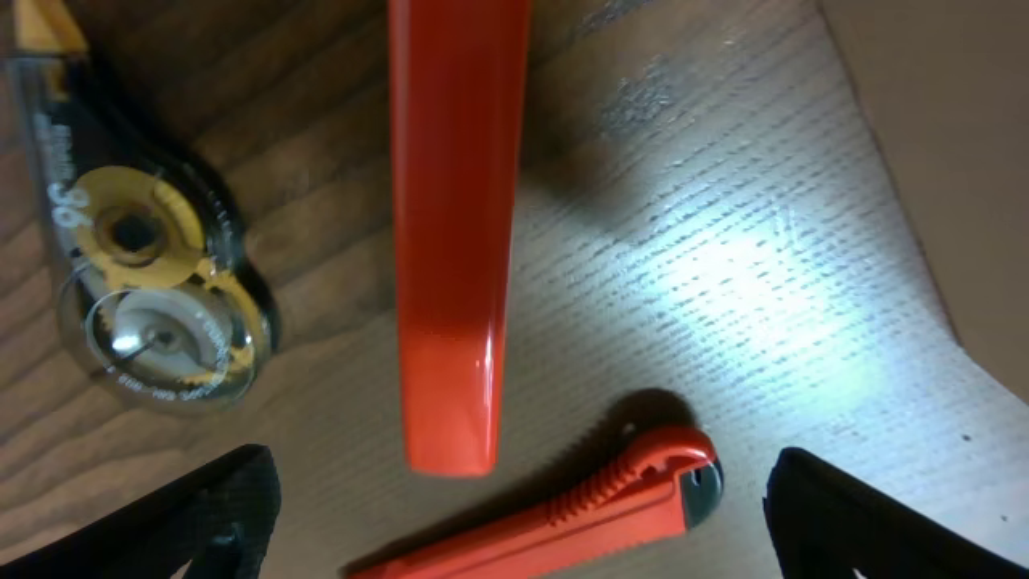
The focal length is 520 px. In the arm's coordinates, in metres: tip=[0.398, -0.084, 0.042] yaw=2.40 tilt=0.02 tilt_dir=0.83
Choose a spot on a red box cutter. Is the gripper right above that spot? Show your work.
Red box cutter: pixel (651, 496)
Going straight down, the gripper lands at: (515, 325)
Error right in the image: about 0.040 m
Error up in the image: about -0.048 m
Image right, in the arm's axes = (cos(yaw), sin(yaw)) = (cos(2.40), sin(2.40)) = (-0.737, 0.675)
Image up, in the arm's axes = (-sin(yaw), cos(yaw)) = (-0.675, -0.737)
Move = error right * image right + error up * image up = 0.040 * (-0.737, 0.675) + (-0.048) * (-0.675, -0.737) = (0.003, 0.062) m
New position = tip + move = (0.398, -0.084) + (0.003, 0.062) = (0.401, -0.022) m
Distance to move = sqrt(0.003^2 + 0.062^2) = 0.062 m
Lined up (within 0.02 m)? 0.062 >= 0.02, so no
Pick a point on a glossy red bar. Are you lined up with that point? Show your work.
Glossy red bar: pixel (459, 39)
Going straight down, the gripper lands at: (515, 325)
Error right in the image: about -0.008 m
Error up in the image: about 0.071 m
Image right, in the arm's axes = (cos(yaw), sin(yaw)) = (cos(2.40), sin(2.40)) = (-0.737, 0.675)
Image up, in the arm's axes = (-sin(yaw), cos(yaw)) = (-0.675, -0.737)
Move = error right * image right + error up * image up = -0.008 * (-0.737, 0.675) + 0.071 * (-0.675, -0.737) = (-0.042, -0.058) m
New position = tip + move = (0.398, -0.084) + (-0.042, -0.058) = (0.356, -0.142) m
Distance to move = sqrt((-0.042)^2 + (-0.058)^2) = 0.072 m
Lined up (within 0.02 m)? 0.072 >= 0.02, so no
